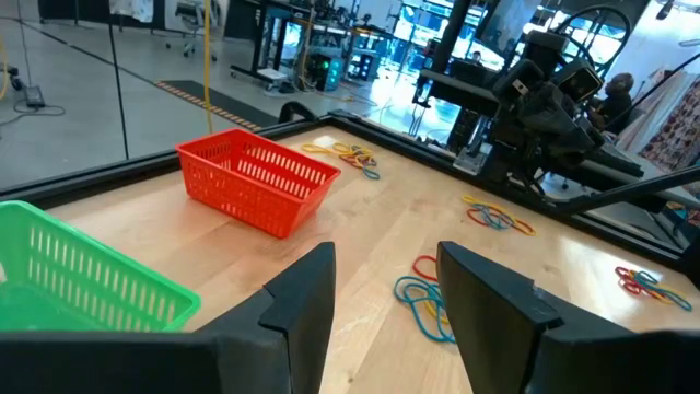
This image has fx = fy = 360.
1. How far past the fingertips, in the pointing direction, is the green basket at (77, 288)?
3.6 in
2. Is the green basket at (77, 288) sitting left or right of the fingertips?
Left
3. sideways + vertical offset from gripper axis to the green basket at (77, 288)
7.3 in left, 2.8 in down
